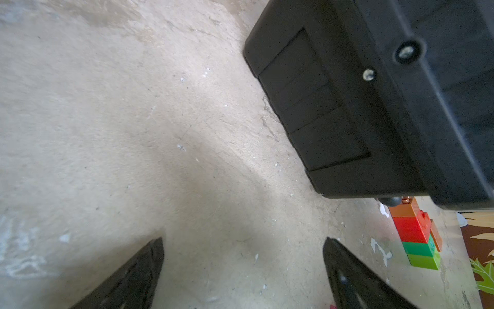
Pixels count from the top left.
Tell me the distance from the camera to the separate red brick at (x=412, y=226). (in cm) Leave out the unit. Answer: 27
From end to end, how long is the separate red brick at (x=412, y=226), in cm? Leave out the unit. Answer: 6
